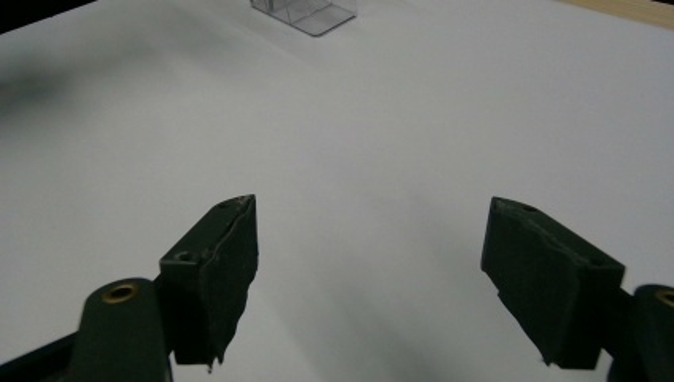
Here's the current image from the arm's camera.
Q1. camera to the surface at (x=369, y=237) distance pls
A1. The distance from the camera to the surface at (x=369, y=237) is 19.7 cm.

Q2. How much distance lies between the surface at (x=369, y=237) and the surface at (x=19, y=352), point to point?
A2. Taking depth into account, the surface at (x=369, y=237) and the surface at (x=19, y=352) are 19.5 cm apart.

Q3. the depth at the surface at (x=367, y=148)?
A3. The estimated depth of the surface at (x=367, y=148) from the camera is 23.9 cm.

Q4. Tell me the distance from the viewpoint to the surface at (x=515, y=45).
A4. The surface at (x=515, y=45) has a depth from the camera of 29.3 cm.

